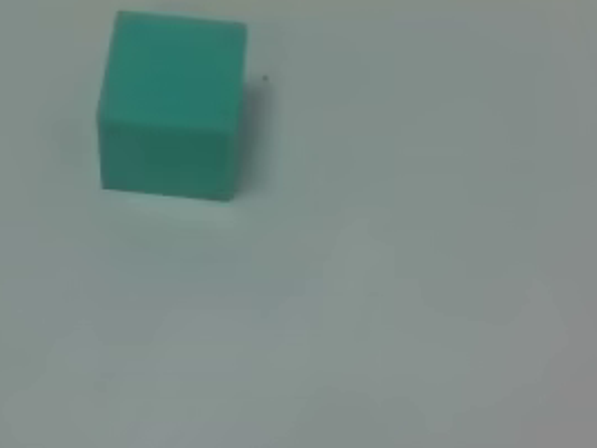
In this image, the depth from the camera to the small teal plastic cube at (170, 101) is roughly 15.3 inches.
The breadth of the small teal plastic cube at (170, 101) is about 1.6 inches.
